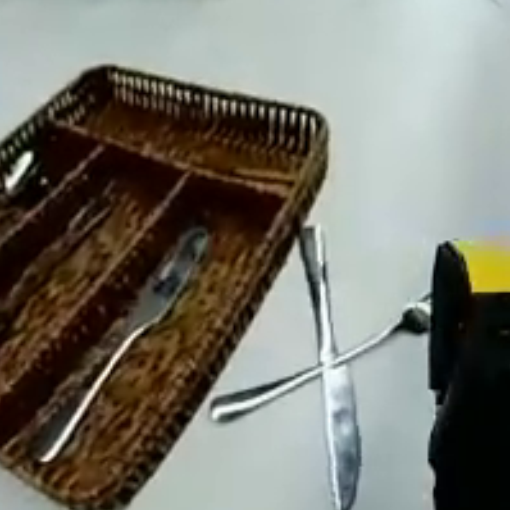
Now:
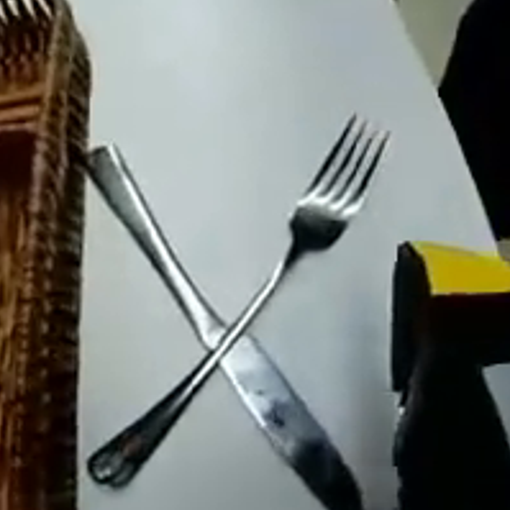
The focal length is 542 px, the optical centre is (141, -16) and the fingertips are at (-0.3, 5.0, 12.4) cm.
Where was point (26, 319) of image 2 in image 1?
[229, 305]
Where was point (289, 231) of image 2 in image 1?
[402, 315]
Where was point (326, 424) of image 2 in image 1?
[363, 436]
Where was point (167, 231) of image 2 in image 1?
[331, 288]
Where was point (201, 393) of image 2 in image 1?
[303, 387]
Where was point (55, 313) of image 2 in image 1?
[245, 309]
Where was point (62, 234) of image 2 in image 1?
[270, 266]
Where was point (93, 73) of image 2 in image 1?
[325, 181]
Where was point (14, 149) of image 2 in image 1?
[266, 205]
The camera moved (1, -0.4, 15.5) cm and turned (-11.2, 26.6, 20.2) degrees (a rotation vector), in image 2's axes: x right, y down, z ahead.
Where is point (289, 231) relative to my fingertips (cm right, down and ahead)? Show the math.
Same point in image 1: (402, 315)
Lens distortion: too large to triangulate
Depth ≈ 22.5 cm
Right of the camera ≈ 6.9 cm
Down from the camera ≈ 11.4 cm
From the fingertips = (right, down, depth) - fingertips = (6.9, 11.4, 22.5) - (-0.3, 5.0, 12.4) = (7.2, 6.4, 10.1) cm
Would closing now pinch that exact spot? no
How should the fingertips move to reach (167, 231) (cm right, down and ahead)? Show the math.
Same point in image 1: (331, 288)
Lens distortion: too large to triangulate
Depth ≈ 23.9 cm
Right of the camera ≈ 1.3 cm
Down from the camera ≈ 11.8 cm
From the fingertips = (right, down, depth) - fingertips = (1.3, 11.8, 23.9) - (-0.3, 5.0, 12.4) = (1.6, 6.8, 11.5) cm
Would closing now pinch that exact spot? no
